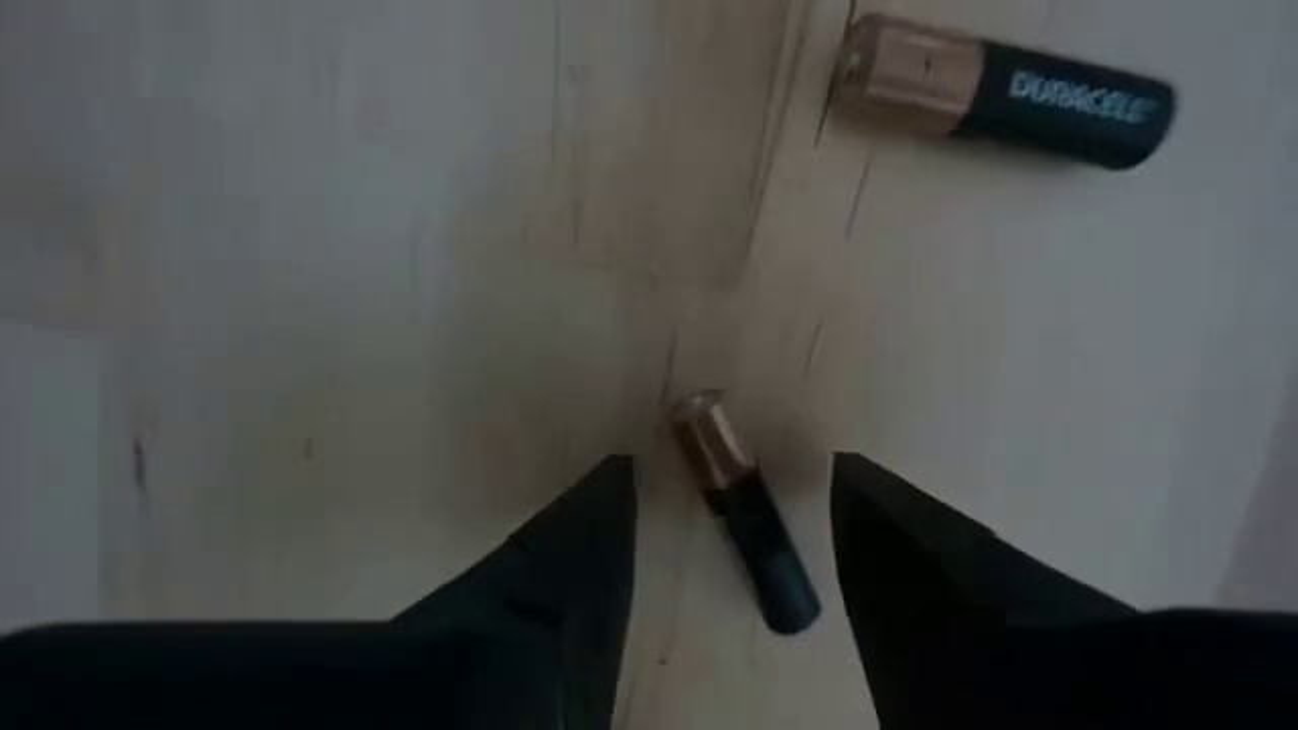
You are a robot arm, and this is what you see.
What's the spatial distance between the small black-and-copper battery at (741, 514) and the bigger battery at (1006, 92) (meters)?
Roughly 0.074 m

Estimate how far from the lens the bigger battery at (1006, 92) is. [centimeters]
Roughly 9.2 cm

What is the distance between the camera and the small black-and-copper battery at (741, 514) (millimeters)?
Roughly 109 mm

